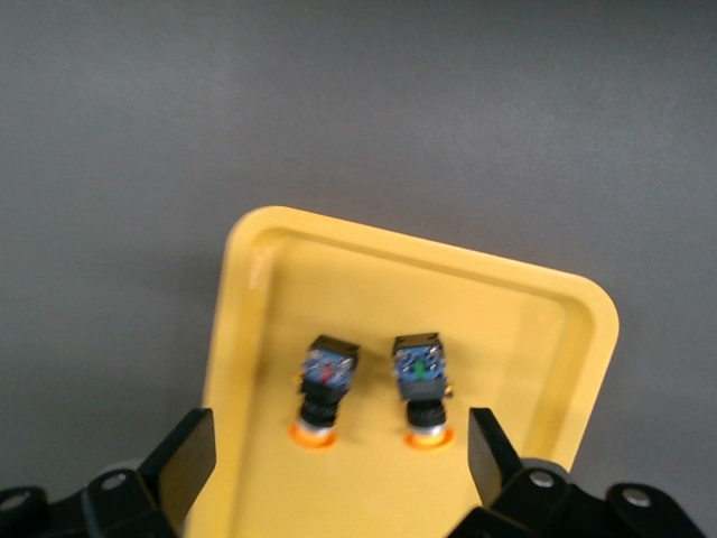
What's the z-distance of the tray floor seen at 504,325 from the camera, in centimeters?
31.3
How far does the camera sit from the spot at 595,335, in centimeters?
28.0
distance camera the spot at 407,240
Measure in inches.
11.3
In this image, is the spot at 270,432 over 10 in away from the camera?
yes
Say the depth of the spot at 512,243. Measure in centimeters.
30.3
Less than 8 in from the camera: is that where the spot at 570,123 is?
no
